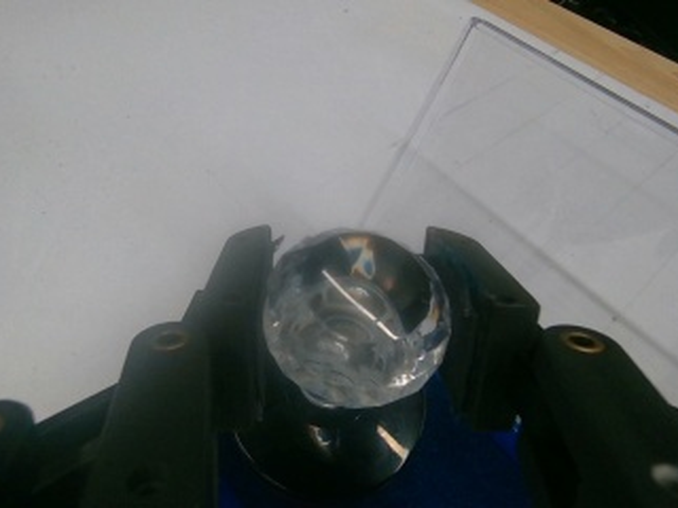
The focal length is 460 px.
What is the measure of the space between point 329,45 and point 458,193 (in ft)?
0.42

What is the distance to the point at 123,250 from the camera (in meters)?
0.17

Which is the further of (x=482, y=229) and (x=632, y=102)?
(x=632, y=102)

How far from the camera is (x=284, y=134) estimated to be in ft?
0.73

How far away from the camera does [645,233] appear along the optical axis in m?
0.21

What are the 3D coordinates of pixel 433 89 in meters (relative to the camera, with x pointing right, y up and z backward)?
(0.051, 0.091, -0.257)

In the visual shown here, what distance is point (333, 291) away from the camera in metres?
0.09

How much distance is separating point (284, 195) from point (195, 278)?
0.178ft

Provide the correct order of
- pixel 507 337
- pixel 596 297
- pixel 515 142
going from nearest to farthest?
1. pixel 507 337
2. pixel 596 297
3. pixel 515 142

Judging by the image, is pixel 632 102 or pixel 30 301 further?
pixel 632 102

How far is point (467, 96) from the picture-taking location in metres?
0.26

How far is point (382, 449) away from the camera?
0.10 m

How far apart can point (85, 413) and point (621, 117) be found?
291 mm

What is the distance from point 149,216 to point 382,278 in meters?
0.13

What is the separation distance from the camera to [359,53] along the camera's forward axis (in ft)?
0.89

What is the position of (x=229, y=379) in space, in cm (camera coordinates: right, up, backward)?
(-1.9, -2.2, -7.9)

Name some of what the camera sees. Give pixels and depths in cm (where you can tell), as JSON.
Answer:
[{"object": "lid", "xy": [585, 212], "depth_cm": 21.4}, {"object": "faceted clear knob", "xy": [354, 316]}]

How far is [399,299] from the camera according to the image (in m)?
0.09
